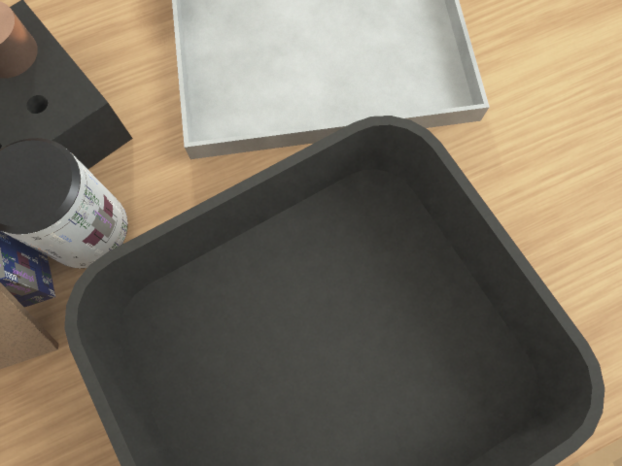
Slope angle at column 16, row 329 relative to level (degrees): 63
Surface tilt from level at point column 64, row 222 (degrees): 90
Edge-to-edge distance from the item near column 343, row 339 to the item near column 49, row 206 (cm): 3
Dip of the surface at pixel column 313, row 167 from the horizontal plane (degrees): 90
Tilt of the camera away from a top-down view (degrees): 17
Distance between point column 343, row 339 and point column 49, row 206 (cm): 25
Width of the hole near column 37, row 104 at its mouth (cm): 2
